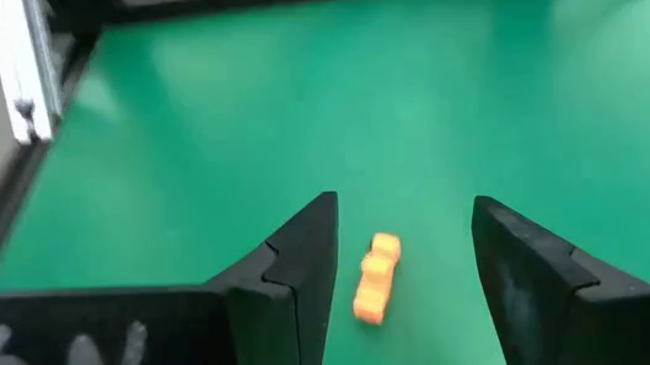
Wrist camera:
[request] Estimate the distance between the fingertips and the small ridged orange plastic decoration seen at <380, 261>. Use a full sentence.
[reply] The straight-line distance between the gripper tips and the small ridged orange plastic decoration seen at <380, 261> is 0.058 m.
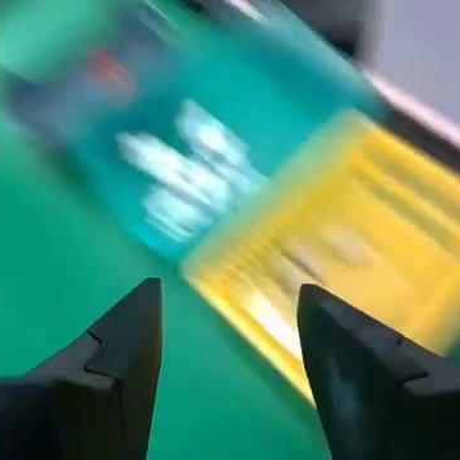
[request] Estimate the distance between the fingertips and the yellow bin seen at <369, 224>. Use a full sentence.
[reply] The straight-line distance between the gripper tips and the yellow bin seen at <369, 224> is 0.211 m.
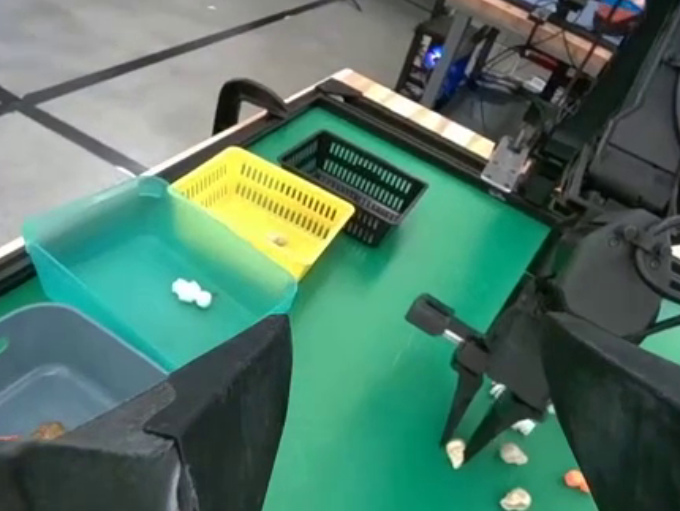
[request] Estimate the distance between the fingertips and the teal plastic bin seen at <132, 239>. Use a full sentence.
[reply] The straight-line distance between the gripper tips and the teal plastic bin seen at <132, 239> is 0.448 m.
